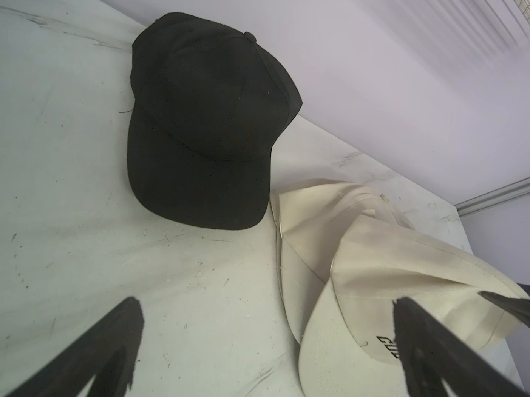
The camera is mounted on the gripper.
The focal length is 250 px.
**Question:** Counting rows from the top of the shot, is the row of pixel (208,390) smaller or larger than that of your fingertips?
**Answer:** The row number is larger for pixel (208,390).

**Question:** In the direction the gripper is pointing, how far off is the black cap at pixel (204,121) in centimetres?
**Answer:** Still 20.1 cm.

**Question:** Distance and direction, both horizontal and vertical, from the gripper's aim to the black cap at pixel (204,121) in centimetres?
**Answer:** Shift 7.0 cm left and 0.7 cm up.

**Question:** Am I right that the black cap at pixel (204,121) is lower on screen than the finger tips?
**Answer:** No.

